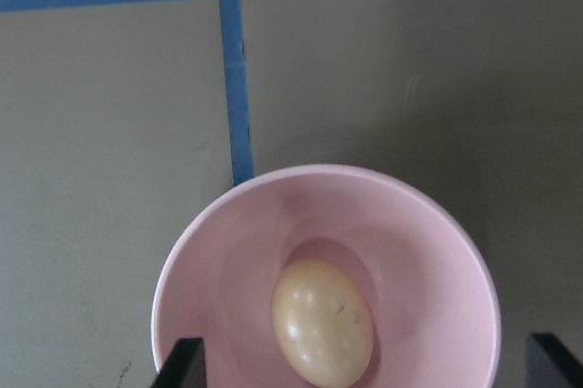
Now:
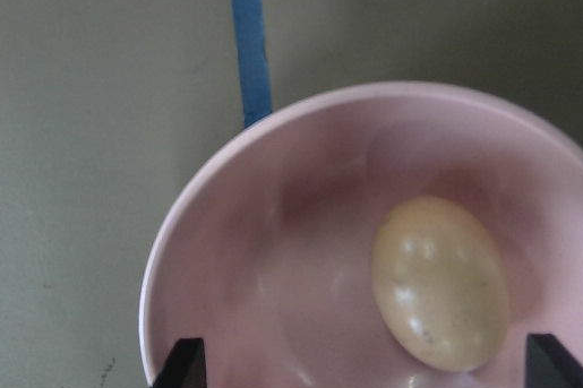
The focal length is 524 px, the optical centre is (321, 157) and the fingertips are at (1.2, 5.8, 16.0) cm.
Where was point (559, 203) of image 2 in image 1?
[426, 256]
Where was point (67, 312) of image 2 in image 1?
[97, 324]
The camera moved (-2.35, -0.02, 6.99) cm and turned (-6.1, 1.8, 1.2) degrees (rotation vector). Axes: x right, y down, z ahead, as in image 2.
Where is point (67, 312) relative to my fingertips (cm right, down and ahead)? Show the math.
In image 1: (97, 324)
Lens distortion: small
With the camera's turn undone = (97, 324) rotated by (6.1, -1.8, -1.2) degrees = (87, 271)
Parallax in y = 271 − 312 = -41 px
Pixels from centre = 271 − 157 = 114 px
Depth = (focal length × move down − pixels from centre × move ahead) / parallax = (524 × (-0.02) − 114 × 6.99) / (-41) = (-10.48 − 796.86) / (-41) = -807.34 / (-41) = 19.7 cm
Right of the camera = (x − centre x) × depth / focal length = (67 − 321) × 19.7 / 524 = -9.5 cm
Down from the camera = (y − centre y) × depth / focal length = (312 − 157) × 19.7 / 524 = 5.8 cm
From the fingertips = (right, down, depth) − fingertips = (-9.5, 5.8, 19.7) − (1.2, 5.8, 16.0) = (-10.7, 0.0, 3.7) cm
Between the fingers? no
